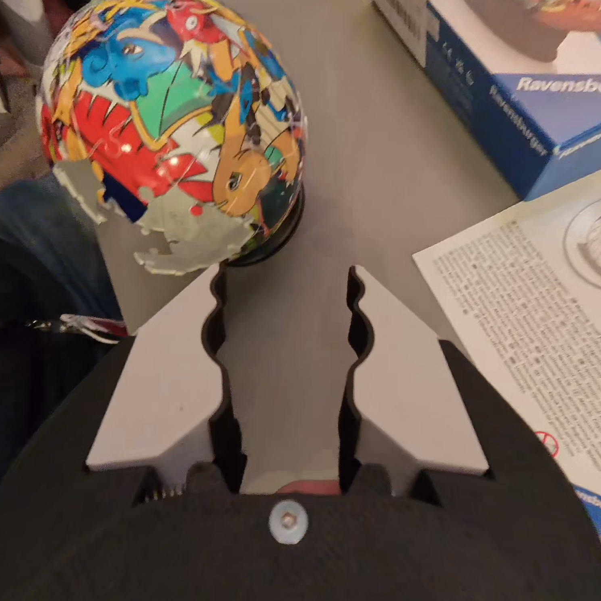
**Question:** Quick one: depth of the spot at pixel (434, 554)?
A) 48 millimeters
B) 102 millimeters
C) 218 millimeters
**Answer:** A

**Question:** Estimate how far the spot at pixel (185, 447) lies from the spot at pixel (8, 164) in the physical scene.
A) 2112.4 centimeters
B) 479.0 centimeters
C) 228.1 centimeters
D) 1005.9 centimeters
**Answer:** C

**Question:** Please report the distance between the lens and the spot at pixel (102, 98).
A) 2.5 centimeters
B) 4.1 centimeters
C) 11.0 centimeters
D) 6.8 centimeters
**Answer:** C

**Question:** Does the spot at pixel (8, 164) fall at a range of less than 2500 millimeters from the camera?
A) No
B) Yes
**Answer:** B

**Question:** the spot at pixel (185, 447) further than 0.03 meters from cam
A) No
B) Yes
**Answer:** B

